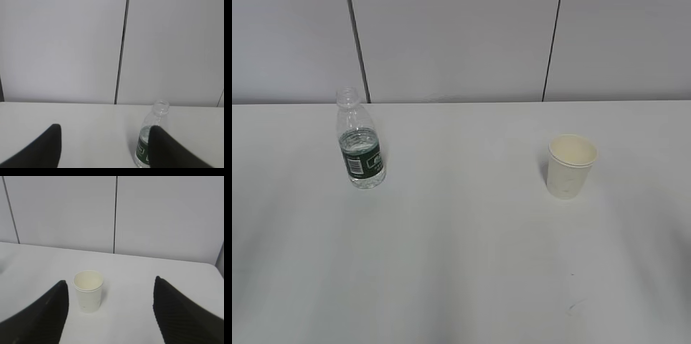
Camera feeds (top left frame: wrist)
Input: How far forward of the tool tip is the bottle at column 142, row 145, along the tool axis?
a) 15.7 cm
b) 44.9 cm
c) 31.6 cm
d) 22.3 cm
Output: d)
Input: Which way must you shift to be aligned with the bottle at column 142, row 145: left or right?
a) right
b) left
Output: a)
Input: In the image seen by the wrist camera, must the arm shift upward or downward to aim at the bottle at column 142, row 145?
a) down
b) up
Output: a)
